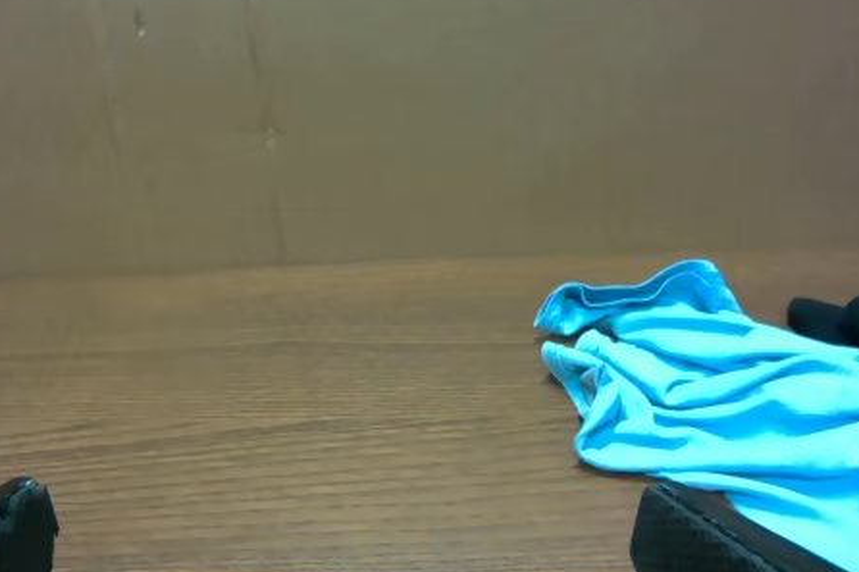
### How much approach distance remains between the fingertips and the pale blue cloth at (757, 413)?
a. 892 mm
b. 439 mm
c. 1809 mm
d. 216 mm
d

### Which way, and how far, should the hand shift sideways to be centered on the pale blue cloth?
a. 232 mm to the left
b. 232 mm to the right
b

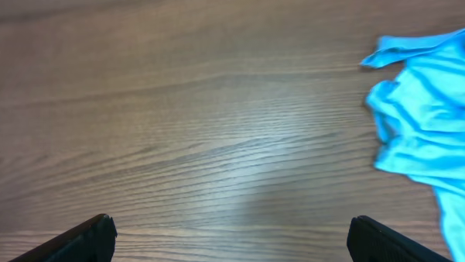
### How much approach distance remains between the fingertips and the pale blue cloth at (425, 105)?
a. 78 mm
b. 242 mm
c. 137 mm
d. 44 mm
b

### Which way, and how far, should the hand shift sideways to be centered on the pale blue cloth?
a. 251 mm to the right
b. 251 mm to the left
a

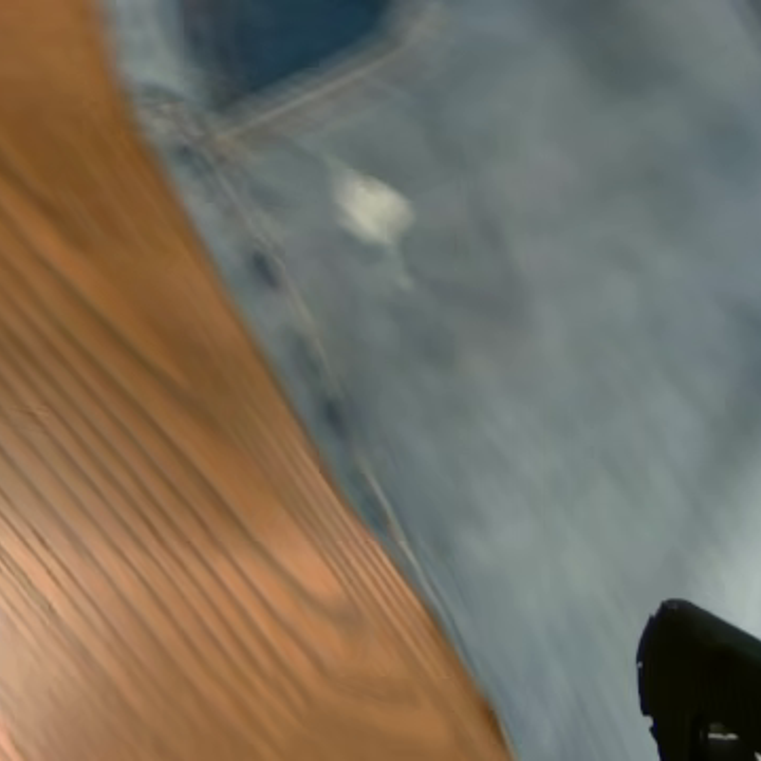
### How much approach distance remains between the fingertips and the denim at (595, 225)?
a. 78 mm
b. 371 mm
c. 170 mm
d. 36 mm
c

### Which way, and how far, should the hand shift sideways to be centered on the denim at (595, 225)?
a. 97 mm to the right
b. 97 mm to the left
a

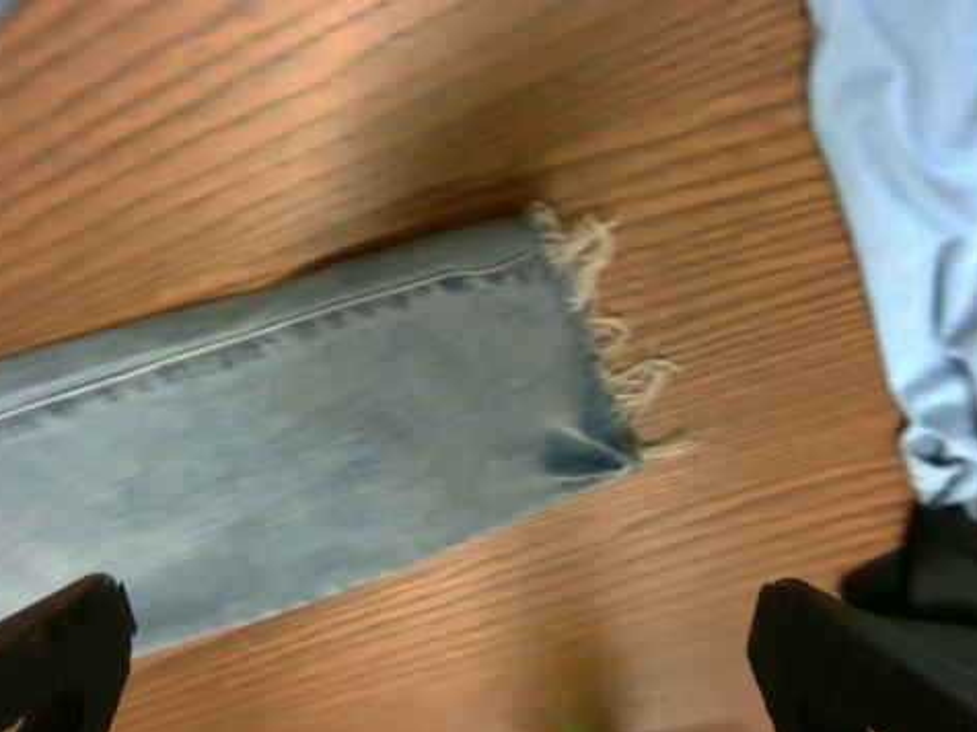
### How much approach distance remains between the fingertips and the pale blue cloth at (955, 79)?
a. 154 mm
b. 415 mm
c. 252 mm
d. 681 mm
a

### Which way, and how far, should the hand shift sideways to be centered on the pale blue cloth at (955, 79)?
a. 159 mm to the left
b. 159 mm to the right
b

